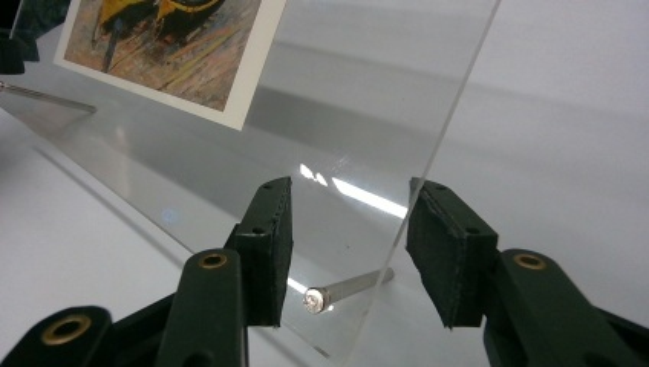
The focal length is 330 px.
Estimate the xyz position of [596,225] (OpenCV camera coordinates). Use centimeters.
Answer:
(12.6, 2.0, 15.2)

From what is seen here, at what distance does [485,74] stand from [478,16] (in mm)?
70

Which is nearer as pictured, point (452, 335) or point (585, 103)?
point (452, 335)

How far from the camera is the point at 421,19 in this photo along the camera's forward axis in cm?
27.3

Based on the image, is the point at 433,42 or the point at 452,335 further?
the point at 433,42

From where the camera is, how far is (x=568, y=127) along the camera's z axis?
18.6 centimetres

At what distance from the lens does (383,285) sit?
157mm

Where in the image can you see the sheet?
(360, 98)

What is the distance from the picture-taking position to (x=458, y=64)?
0.23m

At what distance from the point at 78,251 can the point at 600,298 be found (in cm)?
27.9

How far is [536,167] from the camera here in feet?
0.58

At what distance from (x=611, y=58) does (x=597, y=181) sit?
0.10m

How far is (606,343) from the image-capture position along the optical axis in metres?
0.05

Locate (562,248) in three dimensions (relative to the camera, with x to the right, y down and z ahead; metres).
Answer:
(0.108, 0.030, 0.150)

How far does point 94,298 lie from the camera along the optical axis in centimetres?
18.7

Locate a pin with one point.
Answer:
[316,300]

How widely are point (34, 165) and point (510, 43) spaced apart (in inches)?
15.07

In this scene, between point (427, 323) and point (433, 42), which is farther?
point (433, 42)

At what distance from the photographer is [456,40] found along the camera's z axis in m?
0.25
